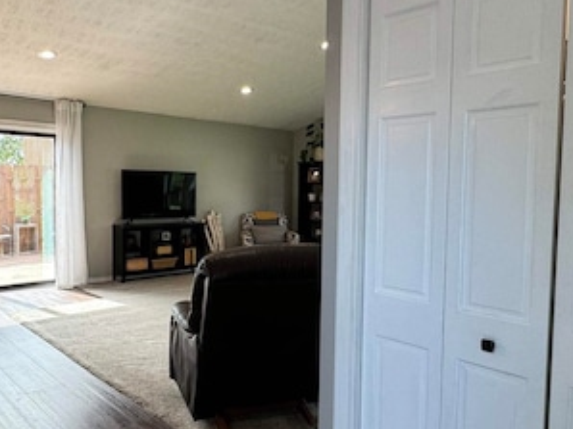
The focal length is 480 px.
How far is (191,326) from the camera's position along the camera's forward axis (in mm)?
2772

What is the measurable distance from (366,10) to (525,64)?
0.61 meters

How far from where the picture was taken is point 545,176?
133cm

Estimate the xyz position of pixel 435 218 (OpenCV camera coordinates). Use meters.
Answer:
(0.48, 0.01, 1.56)

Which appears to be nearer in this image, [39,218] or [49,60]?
[49,60]

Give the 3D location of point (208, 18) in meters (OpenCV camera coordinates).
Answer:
(-0.84, -2.10, 5.08)

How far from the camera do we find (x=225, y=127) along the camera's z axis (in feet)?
28.4

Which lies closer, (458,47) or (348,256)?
(458,47)

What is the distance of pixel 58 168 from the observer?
6441 mm

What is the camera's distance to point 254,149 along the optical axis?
9.12m

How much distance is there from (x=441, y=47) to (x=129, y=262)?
6.48 metres

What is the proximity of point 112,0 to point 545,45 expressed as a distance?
423 centimetres

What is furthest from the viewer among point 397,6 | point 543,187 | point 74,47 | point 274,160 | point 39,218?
point 274,160

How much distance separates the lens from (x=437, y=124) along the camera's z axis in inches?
60.8

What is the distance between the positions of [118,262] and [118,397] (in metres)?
4.22

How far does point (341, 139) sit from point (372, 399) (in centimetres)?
97

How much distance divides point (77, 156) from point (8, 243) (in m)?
1.47

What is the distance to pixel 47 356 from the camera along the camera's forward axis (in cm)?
383

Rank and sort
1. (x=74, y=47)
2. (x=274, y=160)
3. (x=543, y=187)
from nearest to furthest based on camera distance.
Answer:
(x=543, y=187) → (x=74, y=47) → (x=274, y=160)

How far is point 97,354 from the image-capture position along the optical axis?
3870 mm

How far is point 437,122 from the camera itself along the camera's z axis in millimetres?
1545

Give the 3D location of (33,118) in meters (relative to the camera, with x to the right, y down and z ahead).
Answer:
(-3.40, -1.29, 6.32)

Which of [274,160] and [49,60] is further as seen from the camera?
[274,160]
